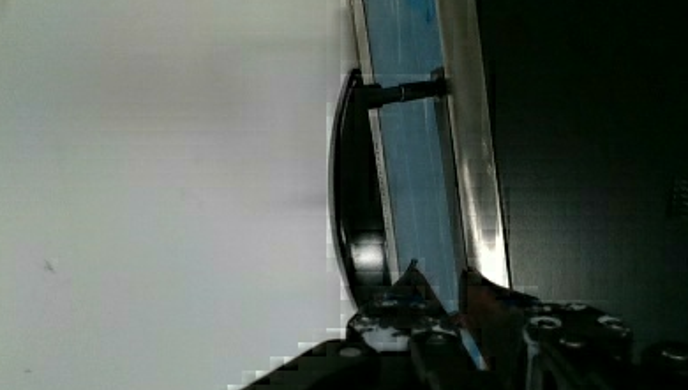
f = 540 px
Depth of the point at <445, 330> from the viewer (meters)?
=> Looks like 0.121 meters.
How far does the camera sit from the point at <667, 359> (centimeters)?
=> Somewhere near 10.7 centimeters.
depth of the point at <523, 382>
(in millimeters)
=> 123 millimeters, roughly.
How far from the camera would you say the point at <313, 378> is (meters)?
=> 0.097 meters.
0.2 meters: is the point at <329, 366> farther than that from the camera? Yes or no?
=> no
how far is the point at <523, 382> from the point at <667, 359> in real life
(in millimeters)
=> The distance is about 29 millimeters.
